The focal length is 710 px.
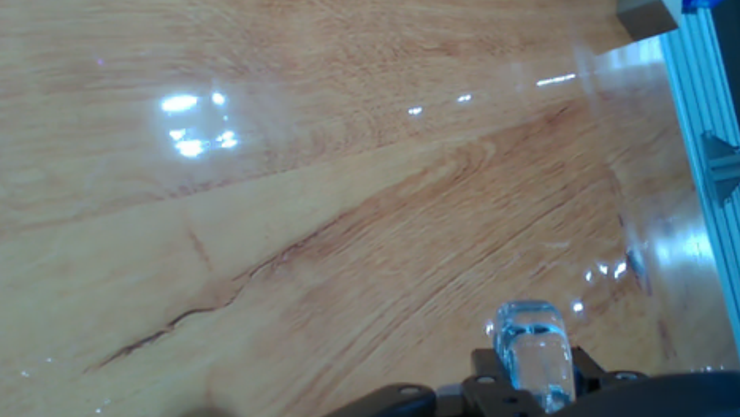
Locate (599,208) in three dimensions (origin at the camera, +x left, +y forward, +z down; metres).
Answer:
(-0.216, 0.664, 0.000)

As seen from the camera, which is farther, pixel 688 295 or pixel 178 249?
pixel 688 295

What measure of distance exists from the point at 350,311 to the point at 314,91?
12.9 cm

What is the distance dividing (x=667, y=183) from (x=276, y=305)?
57.8 cm

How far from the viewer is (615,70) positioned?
740mm

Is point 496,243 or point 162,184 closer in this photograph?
point 162,184

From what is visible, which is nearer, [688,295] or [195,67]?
[195,67]

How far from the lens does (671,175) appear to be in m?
0.809

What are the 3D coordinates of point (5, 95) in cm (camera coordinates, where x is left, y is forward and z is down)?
(14.4, 29.4, -4.5)

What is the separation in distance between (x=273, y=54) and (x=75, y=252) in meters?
0.157

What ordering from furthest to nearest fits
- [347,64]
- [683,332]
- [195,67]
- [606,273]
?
[683,332]
[606,273]
[347,64]
[195,67]

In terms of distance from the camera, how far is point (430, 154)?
0.488 meters

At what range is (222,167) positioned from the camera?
14.29 inches

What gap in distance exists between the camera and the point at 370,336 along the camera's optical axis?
417mm

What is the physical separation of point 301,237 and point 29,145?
0.144 metres

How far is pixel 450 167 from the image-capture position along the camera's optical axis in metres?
0.503

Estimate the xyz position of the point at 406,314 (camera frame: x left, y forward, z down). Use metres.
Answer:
(-0.023, 0.444, 0.066)

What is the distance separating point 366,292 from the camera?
0.421 m

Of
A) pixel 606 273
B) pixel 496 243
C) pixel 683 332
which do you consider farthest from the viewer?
pixel 683 332

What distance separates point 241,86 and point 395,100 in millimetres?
124

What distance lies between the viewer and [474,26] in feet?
1.825

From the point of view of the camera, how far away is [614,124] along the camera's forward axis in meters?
0.715

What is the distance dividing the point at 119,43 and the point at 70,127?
49 mm
